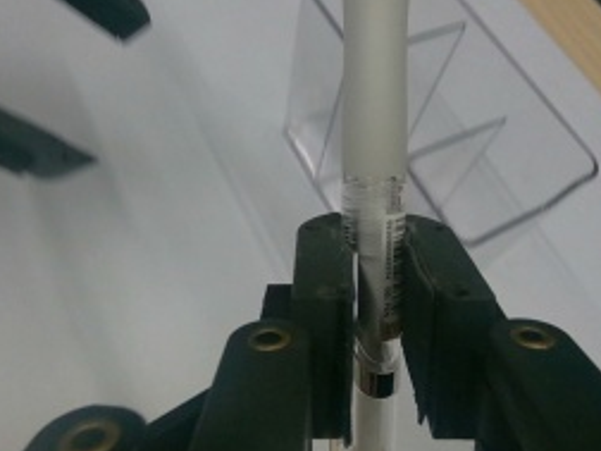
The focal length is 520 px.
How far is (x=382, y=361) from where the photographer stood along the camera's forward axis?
95 mm

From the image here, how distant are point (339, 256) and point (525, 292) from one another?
0.215 m

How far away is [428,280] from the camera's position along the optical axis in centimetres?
8.1

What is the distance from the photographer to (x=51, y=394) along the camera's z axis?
223mm

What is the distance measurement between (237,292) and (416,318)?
17.5 centimetres

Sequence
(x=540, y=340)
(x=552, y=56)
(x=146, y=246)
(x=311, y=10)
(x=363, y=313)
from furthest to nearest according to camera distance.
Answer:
(x=552, y=56)
(x=146, y=246)
(x=311, y=10)
(x=363, y=313)
(x=540, y=340)

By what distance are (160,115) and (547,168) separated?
0.203 metres

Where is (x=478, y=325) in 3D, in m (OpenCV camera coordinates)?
(0.026, 0.015, 0.074)

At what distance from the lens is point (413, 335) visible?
86mm

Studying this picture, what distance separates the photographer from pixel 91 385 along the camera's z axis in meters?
0.226

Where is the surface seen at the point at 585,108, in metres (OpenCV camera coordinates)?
(0.190, -0.078, 0.335)

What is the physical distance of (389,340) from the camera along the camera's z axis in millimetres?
94

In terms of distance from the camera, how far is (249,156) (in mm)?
289

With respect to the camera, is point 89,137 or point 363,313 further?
point 89,137

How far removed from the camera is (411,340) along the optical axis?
8.8 centimetres

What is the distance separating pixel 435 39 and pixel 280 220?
116mm

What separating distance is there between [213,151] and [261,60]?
74 millimetres

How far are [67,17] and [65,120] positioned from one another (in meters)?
0.077

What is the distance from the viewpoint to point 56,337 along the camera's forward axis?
0.768 feet

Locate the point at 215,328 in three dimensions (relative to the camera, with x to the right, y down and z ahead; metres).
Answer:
(-0.039, 0.048, 0.243)

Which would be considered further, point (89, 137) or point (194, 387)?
point (89, 137)

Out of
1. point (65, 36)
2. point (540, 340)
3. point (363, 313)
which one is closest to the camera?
point (540, 340)

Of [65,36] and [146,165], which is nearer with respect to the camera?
[146,165]
